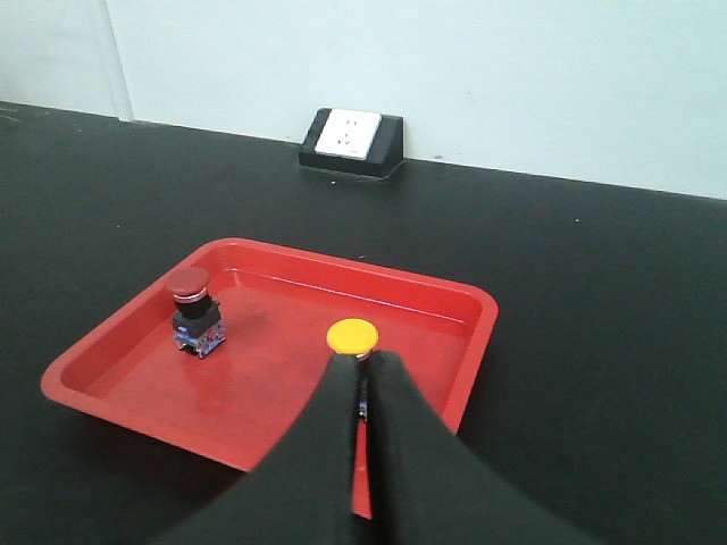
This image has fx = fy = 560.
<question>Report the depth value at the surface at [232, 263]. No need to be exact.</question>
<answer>63 centimeters</answer>
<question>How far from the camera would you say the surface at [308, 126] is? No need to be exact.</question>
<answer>96 centimeters</answer>
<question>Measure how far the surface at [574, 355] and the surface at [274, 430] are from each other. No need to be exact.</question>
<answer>27 centimeters</answer>
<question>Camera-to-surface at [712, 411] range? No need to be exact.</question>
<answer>45 centimeters</answer>
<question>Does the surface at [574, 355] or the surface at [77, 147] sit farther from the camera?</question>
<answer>the surface at [77, 147]</answer>
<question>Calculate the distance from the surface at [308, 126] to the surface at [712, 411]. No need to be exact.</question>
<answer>72 centimeters</answer>
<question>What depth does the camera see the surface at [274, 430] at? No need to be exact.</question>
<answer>44 centimeters</answer>
